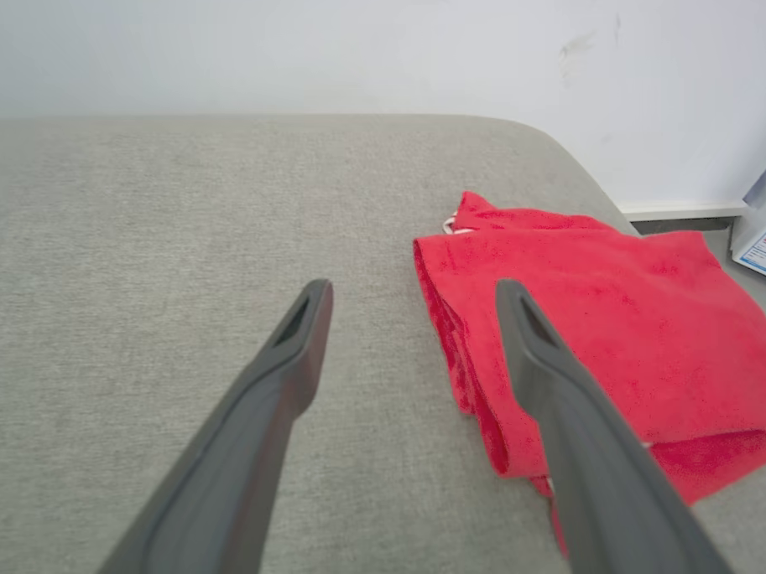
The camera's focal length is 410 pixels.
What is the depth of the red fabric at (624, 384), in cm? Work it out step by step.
Physical span ≈ 18.3 cm
Edge pixels: (500, 209), (704, 495)
Span in the image = √((704 - 500)² + (495 - 209)²) = 351 px
Depth = focal length × physical span / span in the image = 410 × 18.3 / 351 = 21.4 cm
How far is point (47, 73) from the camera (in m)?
0.455
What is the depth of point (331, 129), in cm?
37.0
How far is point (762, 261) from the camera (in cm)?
76.5
